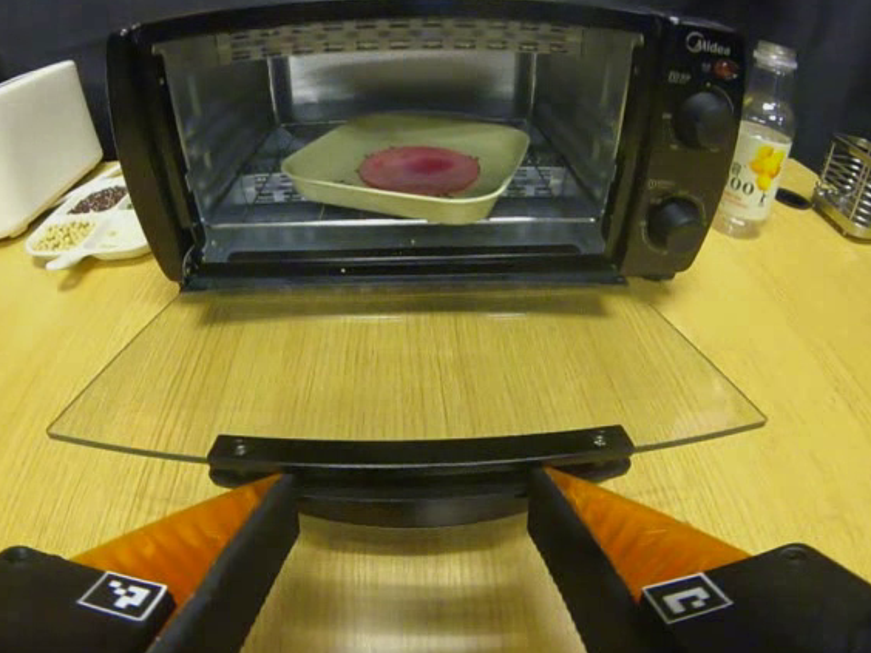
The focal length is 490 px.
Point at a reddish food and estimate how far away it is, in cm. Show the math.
Location: (417, 169)
Endpoints: (362, 162), (477, 177)
Size in the image = sqrt((477 - 362)**2 + (177 - 162)**2) = 116 px
True size ~ 7.6 cm
Depth = focal length * true size / size in the image = 490 * 7.6 / 116 = 32.1 cm
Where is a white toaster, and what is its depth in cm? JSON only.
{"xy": [27, 135], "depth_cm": 34.7}
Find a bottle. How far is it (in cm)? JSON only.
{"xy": [768, 127], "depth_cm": 29.0}
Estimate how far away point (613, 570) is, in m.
0.080
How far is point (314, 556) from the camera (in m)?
0.158
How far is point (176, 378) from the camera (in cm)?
24.0
